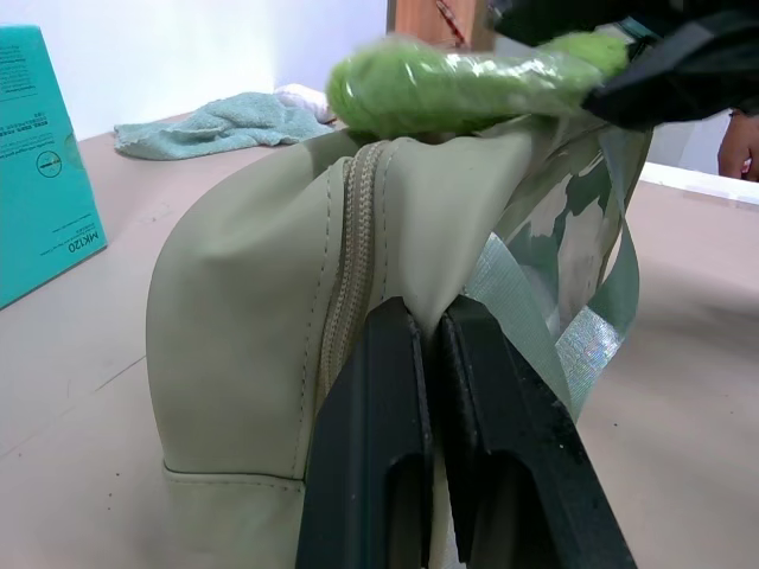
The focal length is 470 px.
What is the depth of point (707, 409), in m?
0.26
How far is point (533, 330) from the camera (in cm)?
11.8
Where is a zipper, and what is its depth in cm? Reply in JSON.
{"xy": [349, 302], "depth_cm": 10.6}
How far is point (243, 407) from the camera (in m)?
0.11
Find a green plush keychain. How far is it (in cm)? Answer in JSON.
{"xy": [399, 88], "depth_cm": 11.1}
